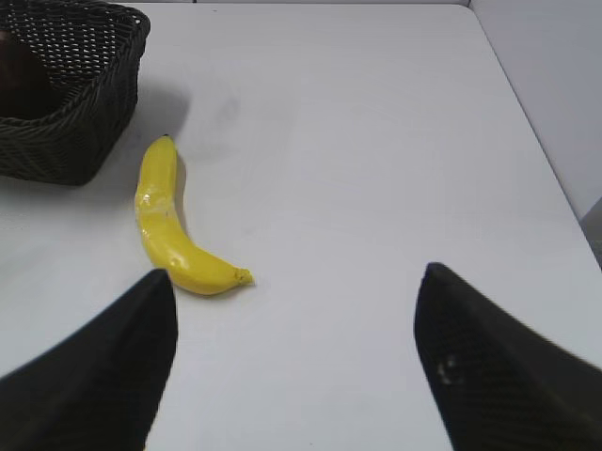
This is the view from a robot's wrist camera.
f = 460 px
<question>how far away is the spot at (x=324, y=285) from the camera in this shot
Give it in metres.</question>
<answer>0.367</answer>
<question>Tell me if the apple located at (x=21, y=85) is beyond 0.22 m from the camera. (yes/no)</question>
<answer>Yes.</answer>
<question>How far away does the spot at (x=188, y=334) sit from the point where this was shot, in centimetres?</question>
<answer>33.9</answer>
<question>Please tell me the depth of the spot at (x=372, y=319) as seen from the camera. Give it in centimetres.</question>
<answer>34.9</answer>
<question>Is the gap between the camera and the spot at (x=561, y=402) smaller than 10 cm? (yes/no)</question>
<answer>Yes.</answer>
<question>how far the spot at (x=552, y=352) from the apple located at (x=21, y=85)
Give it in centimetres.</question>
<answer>50.5</answer>
